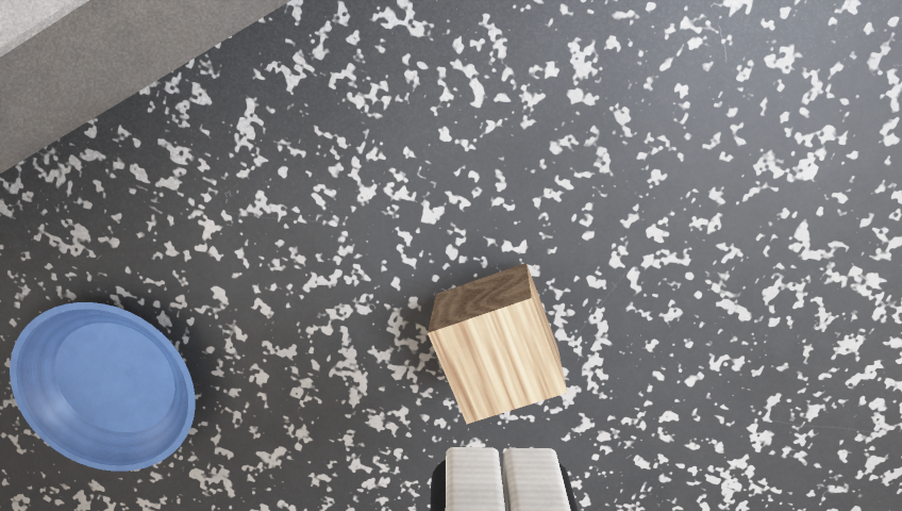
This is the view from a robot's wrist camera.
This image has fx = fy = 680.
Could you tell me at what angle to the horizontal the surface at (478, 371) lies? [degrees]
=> 0 deg
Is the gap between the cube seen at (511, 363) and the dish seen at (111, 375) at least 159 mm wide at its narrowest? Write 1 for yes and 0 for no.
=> 0
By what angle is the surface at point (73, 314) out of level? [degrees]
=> 45 deg
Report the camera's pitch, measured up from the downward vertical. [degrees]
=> 18 deg
